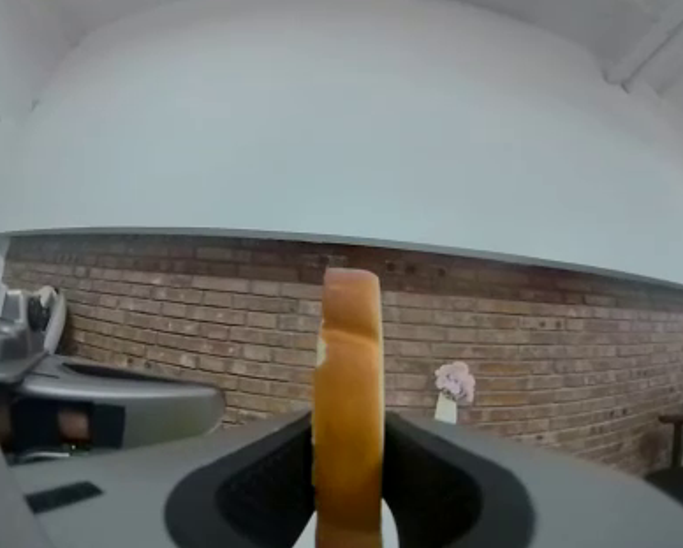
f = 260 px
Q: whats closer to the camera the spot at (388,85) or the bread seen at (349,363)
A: the bread seen at (349,363)
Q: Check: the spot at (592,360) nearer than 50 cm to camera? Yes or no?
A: no
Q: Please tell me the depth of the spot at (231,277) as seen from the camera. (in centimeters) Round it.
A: approx. 93 cm
